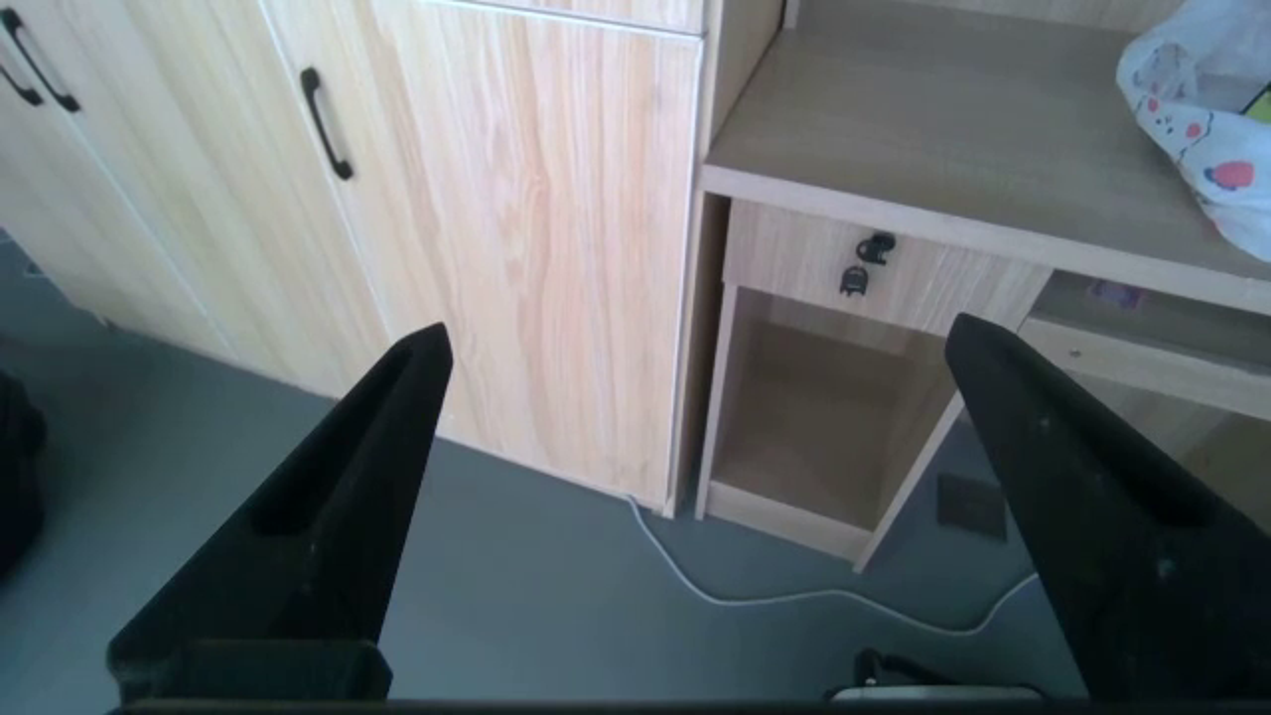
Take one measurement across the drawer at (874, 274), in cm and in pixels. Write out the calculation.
True span ≈ 28.6 cm
Endpoints: (730, 243), (1027, 308)
Span in the image = sqrt((1027 - 730)^2 + (308 - 243)^2) = 304 px
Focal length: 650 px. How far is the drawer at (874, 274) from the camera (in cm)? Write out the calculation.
Depth = focal length * true span / span in the image = 650 * 28.6 / 304 = 61.2 cm
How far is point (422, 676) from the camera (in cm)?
102.5
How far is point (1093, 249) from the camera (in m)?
0.534
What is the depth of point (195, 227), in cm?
103.0
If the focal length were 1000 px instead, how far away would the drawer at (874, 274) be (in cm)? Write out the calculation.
Depth = focal length * true span / span in the image = 1000 * 28.6 / 304 = 94.1 cm
